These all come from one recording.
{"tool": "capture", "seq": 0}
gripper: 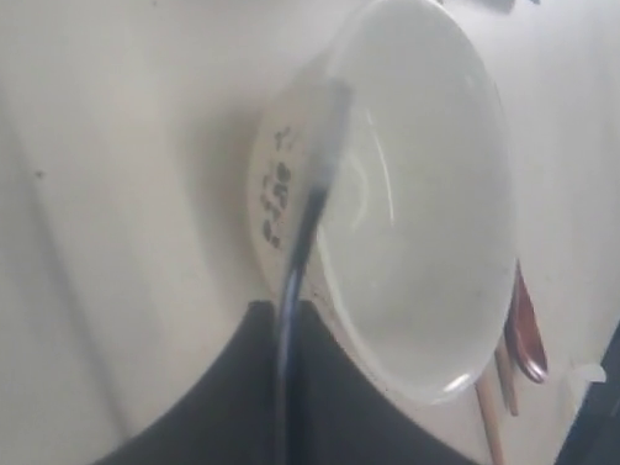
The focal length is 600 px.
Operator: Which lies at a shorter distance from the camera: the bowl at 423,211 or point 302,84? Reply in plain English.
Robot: Closer: point 302,84
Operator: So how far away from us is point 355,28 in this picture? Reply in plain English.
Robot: That's 16.9 centimeters.
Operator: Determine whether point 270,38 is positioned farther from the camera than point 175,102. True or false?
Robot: True.
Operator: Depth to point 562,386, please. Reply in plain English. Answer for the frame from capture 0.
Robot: The depth is 44.1 centimeters.
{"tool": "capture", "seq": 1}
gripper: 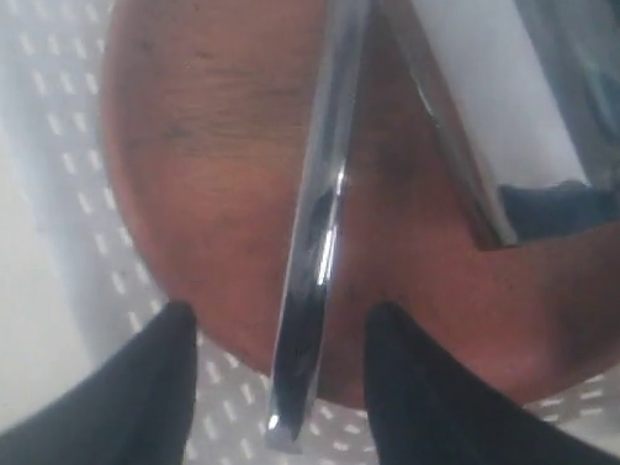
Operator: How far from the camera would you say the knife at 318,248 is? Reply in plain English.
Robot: Estimated at 13.9 centimeters.
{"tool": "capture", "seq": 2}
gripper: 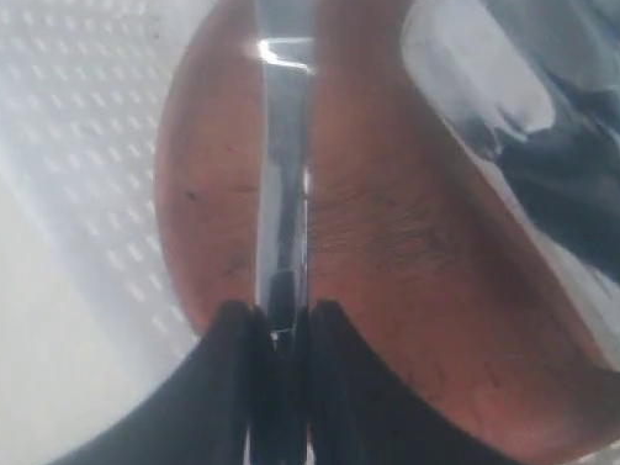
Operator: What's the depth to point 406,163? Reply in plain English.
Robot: Estimated at 14.2 centimeters.
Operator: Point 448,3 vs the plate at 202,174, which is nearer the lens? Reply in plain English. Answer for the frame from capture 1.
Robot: It's point 448,3.
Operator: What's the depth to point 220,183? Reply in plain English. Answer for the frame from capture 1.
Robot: It's roughly 14.6 centimeters from the lens.
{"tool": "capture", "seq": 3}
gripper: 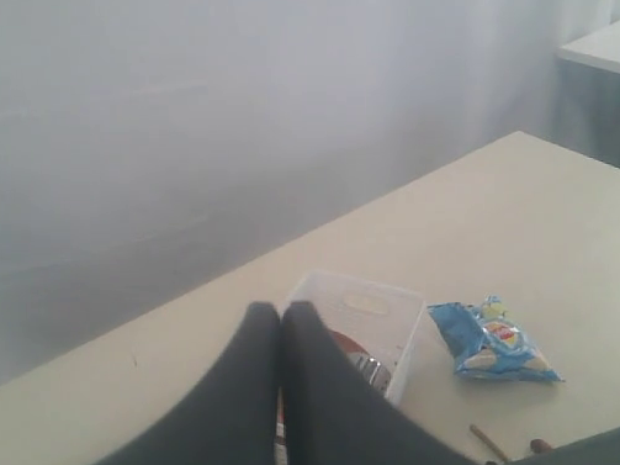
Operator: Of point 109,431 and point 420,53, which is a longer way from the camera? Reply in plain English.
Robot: Point 420,53 is the farther one.
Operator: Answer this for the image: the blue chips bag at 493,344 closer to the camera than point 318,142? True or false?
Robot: True.
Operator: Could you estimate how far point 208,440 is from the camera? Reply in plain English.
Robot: Somewhere near 6.9 centimeters.
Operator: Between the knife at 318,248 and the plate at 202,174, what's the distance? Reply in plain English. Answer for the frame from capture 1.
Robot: I get 3.4 centimeters.
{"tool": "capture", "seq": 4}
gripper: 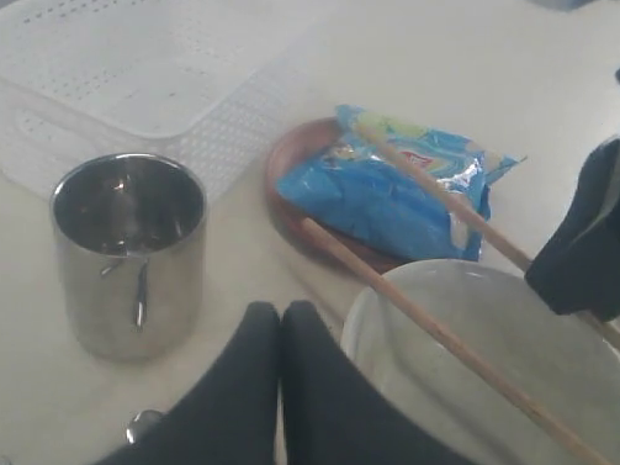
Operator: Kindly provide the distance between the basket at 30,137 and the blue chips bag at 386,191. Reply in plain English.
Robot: Approximately 20.1 centimeters.
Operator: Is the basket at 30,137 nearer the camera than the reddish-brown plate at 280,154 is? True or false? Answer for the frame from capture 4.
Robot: True.
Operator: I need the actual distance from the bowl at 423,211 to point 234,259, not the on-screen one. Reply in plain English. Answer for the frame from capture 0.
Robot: 8.6 centimeters or so.
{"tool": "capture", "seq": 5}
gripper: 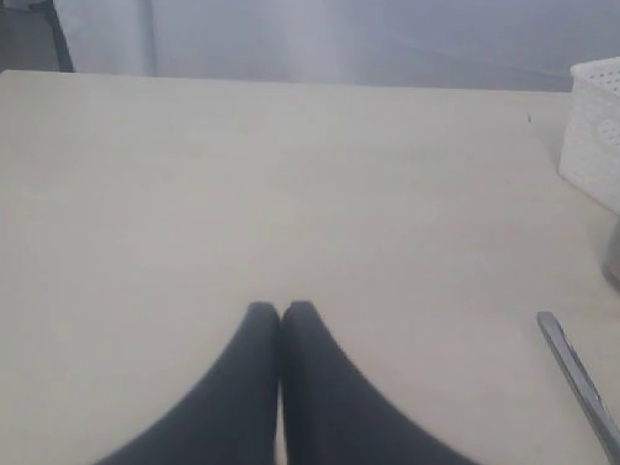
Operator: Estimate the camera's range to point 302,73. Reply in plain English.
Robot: It's about 94.7 centimeters away.
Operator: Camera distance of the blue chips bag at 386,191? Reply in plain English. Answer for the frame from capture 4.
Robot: Around 33.2 centimeters.
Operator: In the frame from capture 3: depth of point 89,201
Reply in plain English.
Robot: Approximately 95.6 centimeters.
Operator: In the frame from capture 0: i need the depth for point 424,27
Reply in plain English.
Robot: Somewhere near 20.3 centimeters.
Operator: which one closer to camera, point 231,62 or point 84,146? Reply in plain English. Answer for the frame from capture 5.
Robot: Point 84,146, it seems.
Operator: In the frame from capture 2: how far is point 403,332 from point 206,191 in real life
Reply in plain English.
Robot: It comes to 5.9 centimeters.
